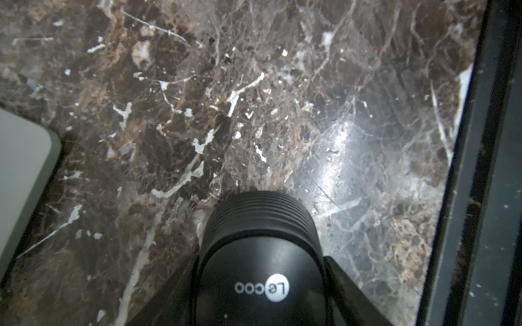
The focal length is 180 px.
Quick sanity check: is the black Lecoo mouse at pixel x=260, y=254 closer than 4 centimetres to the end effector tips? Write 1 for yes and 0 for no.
1

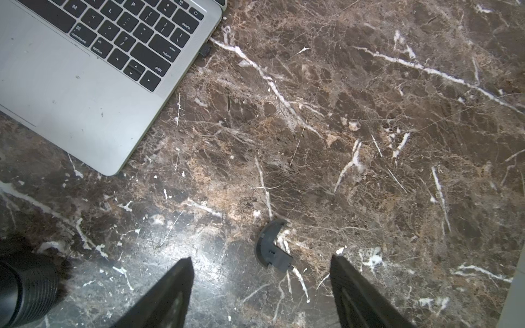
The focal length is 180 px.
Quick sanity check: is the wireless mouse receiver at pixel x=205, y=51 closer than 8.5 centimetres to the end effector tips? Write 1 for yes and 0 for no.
0

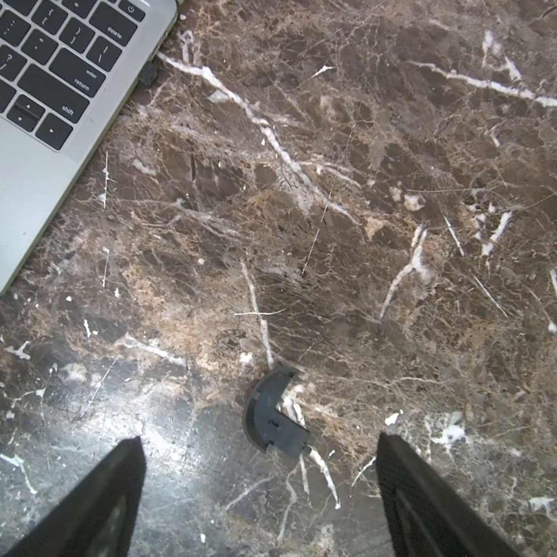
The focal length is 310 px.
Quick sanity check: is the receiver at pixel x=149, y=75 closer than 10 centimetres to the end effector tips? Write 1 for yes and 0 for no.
0

